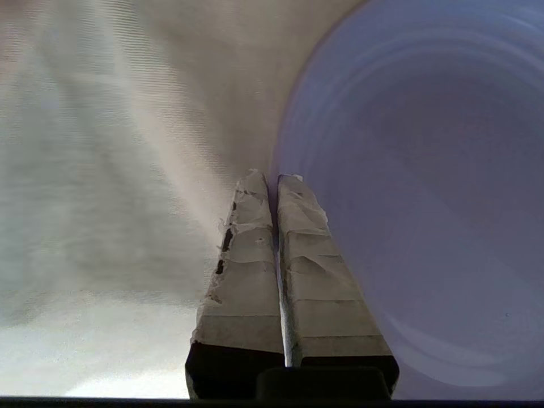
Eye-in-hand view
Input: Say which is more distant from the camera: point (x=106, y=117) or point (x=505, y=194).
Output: point (x=505, y=194)
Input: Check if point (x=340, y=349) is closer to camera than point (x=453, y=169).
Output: yep
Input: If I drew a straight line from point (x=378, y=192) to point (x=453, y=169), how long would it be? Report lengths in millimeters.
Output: 35 mm
